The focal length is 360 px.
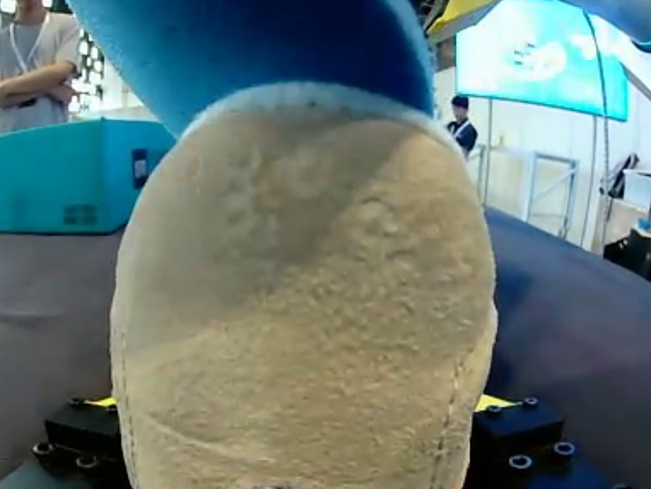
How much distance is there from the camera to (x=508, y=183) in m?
3.363

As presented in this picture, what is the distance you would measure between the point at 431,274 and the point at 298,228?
0.062ft

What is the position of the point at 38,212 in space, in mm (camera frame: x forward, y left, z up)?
(356, 368, 42)

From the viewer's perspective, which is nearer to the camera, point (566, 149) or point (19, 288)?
point (19, 288)

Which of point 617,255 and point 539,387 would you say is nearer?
point 539,387

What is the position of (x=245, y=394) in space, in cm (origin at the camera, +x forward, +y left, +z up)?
(4.2, 1.0, -1.9)

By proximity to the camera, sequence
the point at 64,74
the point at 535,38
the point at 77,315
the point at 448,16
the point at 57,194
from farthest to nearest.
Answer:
the point at 535,38, the point at 64,74, the point at 57,194, the point at 77,315, the point at 448,16

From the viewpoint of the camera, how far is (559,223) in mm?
2954

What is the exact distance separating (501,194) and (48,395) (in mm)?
3960

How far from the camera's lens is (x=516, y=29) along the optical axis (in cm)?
151.1

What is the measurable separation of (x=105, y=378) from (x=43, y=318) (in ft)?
0.305

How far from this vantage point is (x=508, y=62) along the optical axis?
5.222ft

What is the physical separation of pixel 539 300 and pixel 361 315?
29.0cm

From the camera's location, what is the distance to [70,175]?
349 millimetres

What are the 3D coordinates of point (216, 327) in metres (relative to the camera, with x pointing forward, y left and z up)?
(0.044, 0.014, -0.011)

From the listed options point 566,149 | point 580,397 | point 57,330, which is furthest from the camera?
point 566,149

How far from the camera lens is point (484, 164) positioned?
352.0 cm

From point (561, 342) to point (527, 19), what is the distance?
2.039m

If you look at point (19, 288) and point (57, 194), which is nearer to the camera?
point (19, 288)

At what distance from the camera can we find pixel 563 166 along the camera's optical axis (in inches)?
111.09

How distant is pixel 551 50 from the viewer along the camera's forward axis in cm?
145.3

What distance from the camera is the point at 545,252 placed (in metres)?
0.412

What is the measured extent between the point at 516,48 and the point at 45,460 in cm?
215.7
